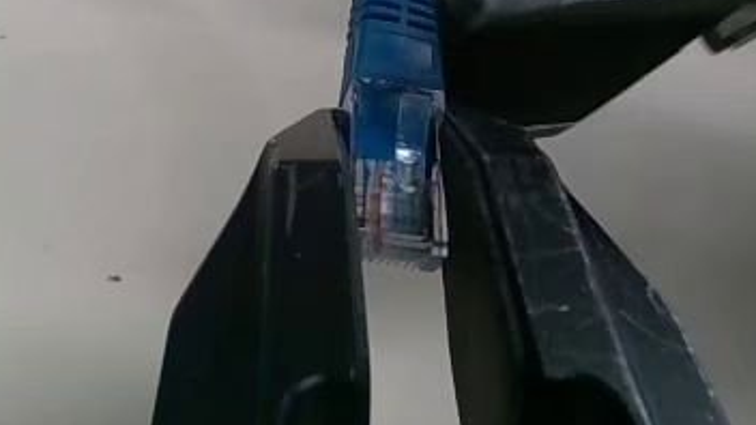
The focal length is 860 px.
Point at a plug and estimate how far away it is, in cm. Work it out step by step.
Location: (391, 74)
Edges: (349, 113), (441, 112)
Apparent size = √((441 - 349)² + (113 - 112)²) = 92 px
Actual size ≈ 1.0 cm
Depth = focal length · actual size / apparent size = 860 · 1.0 / 92 = 9.3 cm
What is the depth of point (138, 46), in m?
0.27
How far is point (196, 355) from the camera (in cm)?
6.4
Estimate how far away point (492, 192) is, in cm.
7.3
